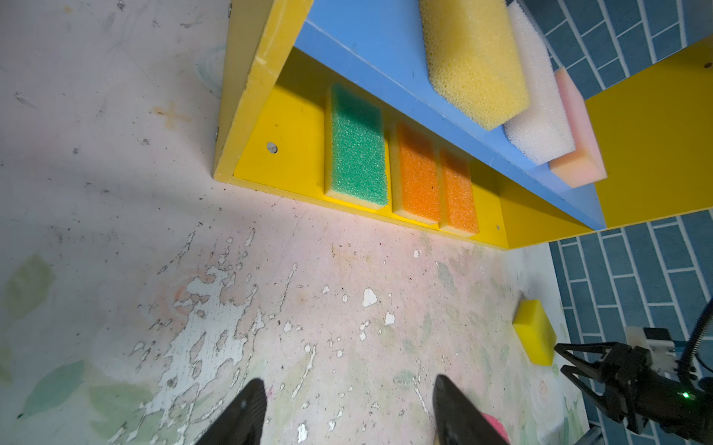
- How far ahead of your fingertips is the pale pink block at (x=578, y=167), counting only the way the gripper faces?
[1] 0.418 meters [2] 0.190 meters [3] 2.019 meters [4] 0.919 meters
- 2
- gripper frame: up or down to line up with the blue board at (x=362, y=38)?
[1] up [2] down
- 1
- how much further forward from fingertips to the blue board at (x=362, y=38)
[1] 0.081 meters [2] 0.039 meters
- 1
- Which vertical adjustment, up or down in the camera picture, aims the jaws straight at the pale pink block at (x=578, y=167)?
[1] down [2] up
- 2
